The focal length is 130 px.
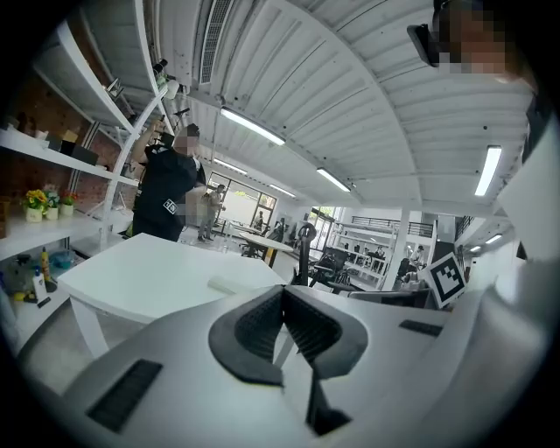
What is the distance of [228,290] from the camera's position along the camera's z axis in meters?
0.403

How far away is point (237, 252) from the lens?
12.506 ft

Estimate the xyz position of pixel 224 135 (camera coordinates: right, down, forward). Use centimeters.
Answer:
(-150.6, -231.0, 297.7)

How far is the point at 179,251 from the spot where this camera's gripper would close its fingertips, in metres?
0.724

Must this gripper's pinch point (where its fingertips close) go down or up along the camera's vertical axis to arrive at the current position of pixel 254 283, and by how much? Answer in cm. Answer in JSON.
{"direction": "down", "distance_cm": 22.4}

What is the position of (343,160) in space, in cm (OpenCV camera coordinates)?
(142.1, -140.6, 269.5)

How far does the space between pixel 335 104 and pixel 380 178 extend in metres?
2.132

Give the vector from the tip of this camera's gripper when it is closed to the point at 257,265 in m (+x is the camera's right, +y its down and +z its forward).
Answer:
(-0.160, 0.229, 0.712)

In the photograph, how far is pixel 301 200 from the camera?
500.8cm

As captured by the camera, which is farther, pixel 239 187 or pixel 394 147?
pixel 239 187

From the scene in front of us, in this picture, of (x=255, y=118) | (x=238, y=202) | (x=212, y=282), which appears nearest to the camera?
(x=212, y=282)

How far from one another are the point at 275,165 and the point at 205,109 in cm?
246.9

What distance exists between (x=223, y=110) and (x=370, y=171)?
3251mm

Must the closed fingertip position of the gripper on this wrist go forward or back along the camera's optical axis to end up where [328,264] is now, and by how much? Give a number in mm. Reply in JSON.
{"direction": "forward", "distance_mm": 2027}

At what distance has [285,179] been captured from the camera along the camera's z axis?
4.630 metres

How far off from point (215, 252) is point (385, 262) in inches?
141.63

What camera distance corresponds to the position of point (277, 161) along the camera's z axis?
3.669 meters

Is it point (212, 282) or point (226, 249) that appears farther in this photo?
point (226, 249)

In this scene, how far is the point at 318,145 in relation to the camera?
98.76 inches

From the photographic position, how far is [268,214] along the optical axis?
190.41 inches

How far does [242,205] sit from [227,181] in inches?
46.39

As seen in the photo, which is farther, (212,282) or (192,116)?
(192,116)

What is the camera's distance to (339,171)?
123.67 inches

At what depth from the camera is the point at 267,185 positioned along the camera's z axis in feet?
16.186

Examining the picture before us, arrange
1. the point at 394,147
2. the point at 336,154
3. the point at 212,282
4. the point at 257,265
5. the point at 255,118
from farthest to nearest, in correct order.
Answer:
the point at 336,154 > the point at 255,118 > the point at 394,147 > the point at 257,265 > the point at 212,282

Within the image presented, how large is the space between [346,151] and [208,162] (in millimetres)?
4973

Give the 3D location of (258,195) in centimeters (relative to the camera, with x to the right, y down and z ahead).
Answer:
(-86.2, -100.9, 492.7)
